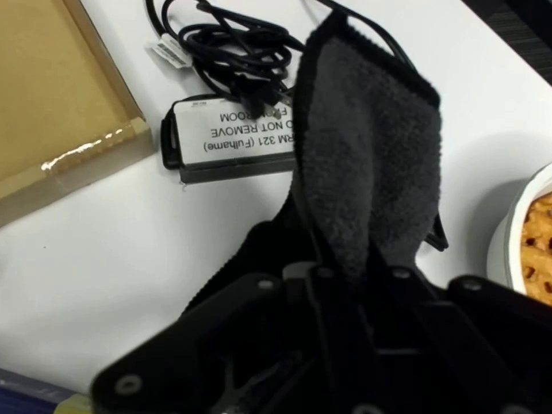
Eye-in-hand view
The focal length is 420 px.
Depth estimate for the towel at [342, 149], please. Report lengths in cm.

around 13.5 cm

distance camera the spot at pixel [403, 145]
Report lengths in cm.

around 14.2 cm

Give the depth of the table at [107, 276] relative to the camera. Report lengths in cm.

around 25.7 cm

What distance separates the spot at pixel [31, 46] from the camera? Report lengths in cm.

around 27.7 cm

The spot at pixel [31, 46] to the towel at [342, 149], how far? Report lengths in cm.

around 24.9 cm

How far from the camera would you say the spot at pixel [429, 252] is? Report lengths in cm.

around 30.9 cm

Which one is farther, camera-wise: the spot at pixel [464, 52] or the spot at pixel [266, 188]?

the spot at pixel [464, 52]

how far is it the spot at pixel [266, 188] to the table at [107, 276]
Report lengths in cm.

around 11.8 cm

